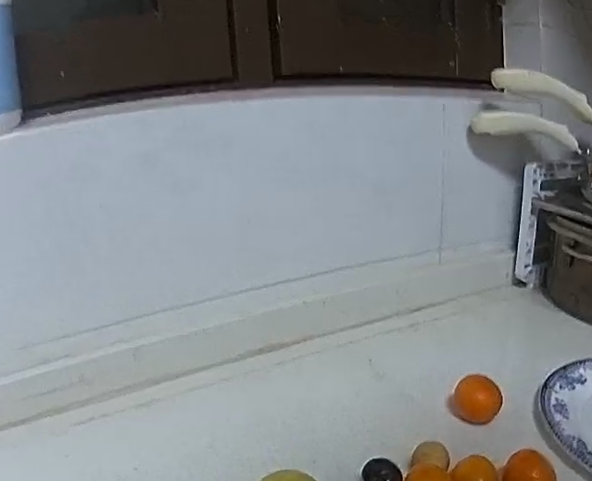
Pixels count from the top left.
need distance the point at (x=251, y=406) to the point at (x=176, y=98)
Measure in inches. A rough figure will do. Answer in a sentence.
I'd say 11 inches.
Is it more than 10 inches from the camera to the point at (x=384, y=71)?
yes
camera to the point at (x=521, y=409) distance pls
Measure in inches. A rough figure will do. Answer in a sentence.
It's 17 inches away.
